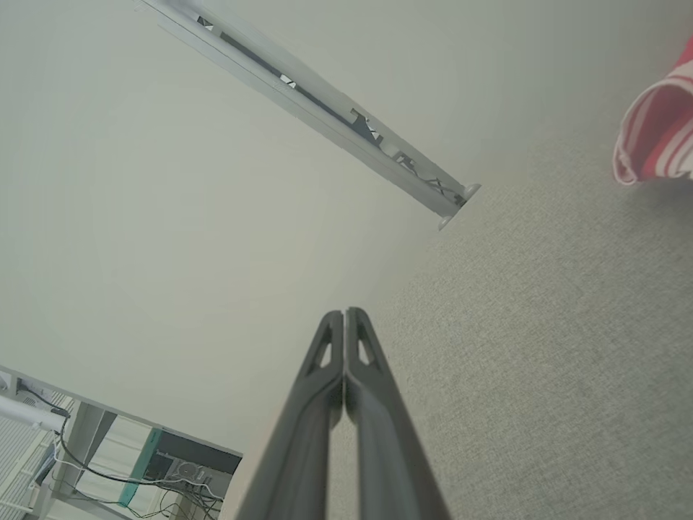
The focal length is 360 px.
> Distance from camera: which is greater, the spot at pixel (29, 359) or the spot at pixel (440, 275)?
The spot at pixel (29, 359).
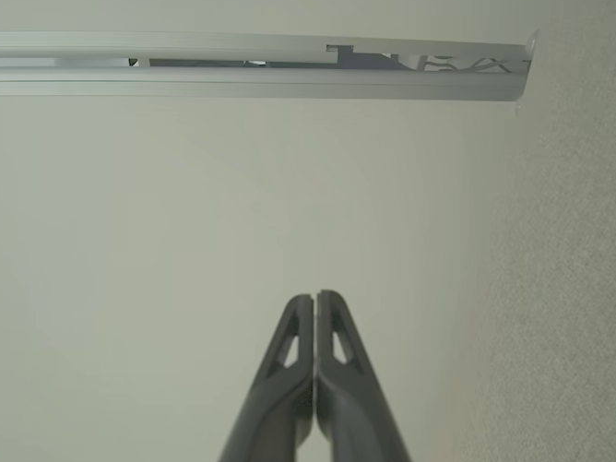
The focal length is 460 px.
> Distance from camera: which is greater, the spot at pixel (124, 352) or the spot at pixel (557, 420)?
The spot at pixel (124, 352).
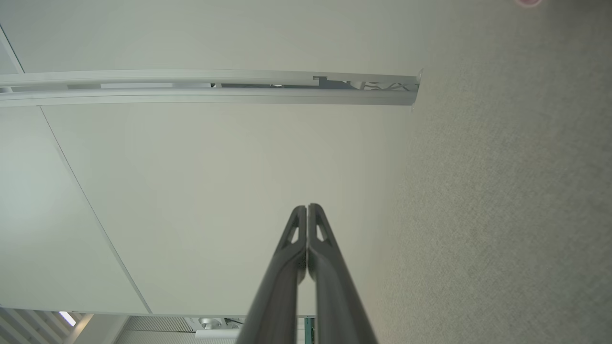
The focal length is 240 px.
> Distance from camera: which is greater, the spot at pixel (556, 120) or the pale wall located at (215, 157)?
The pale wall located at (215, 157).
